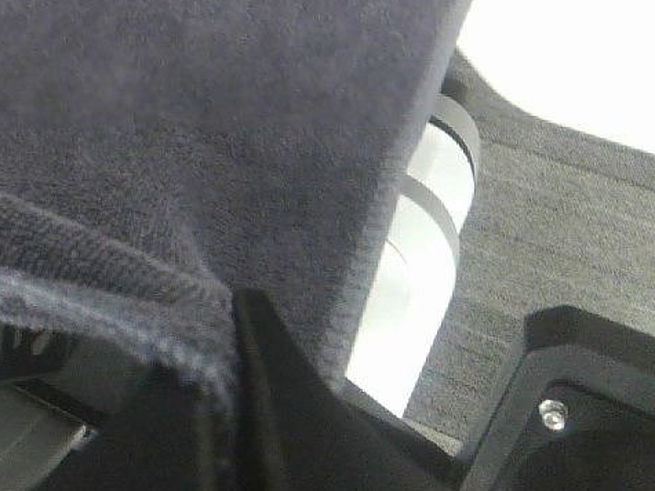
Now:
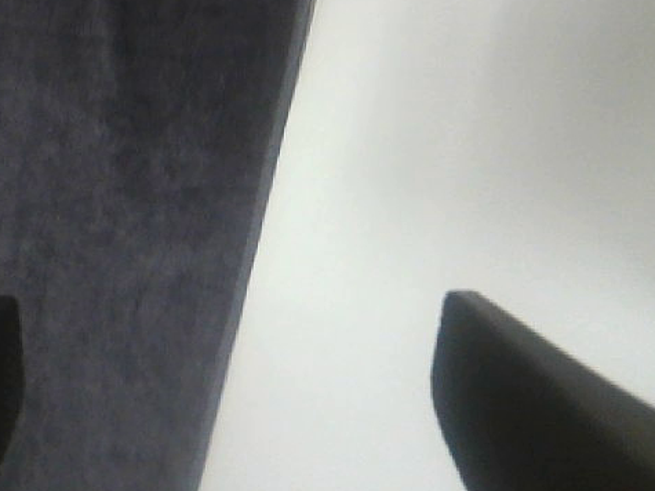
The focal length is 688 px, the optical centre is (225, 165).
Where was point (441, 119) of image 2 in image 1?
out of view
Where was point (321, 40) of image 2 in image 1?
out of view
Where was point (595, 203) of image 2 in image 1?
out of view
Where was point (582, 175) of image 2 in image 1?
out of view
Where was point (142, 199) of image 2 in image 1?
out of view
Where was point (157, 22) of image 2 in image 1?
out of view
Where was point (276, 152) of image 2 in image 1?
out of view
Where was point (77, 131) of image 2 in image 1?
out of view
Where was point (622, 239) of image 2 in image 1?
out of view
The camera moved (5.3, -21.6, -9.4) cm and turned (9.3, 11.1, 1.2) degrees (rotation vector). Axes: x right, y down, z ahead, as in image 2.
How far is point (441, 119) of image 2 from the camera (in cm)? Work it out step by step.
Match in image 1: out of view, so can't triangulate
Depth: about 29.2 cm
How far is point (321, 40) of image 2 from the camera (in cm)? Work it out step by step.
Match in image 1: out of view, so can't triangulate
Depth: about 29.5 cm
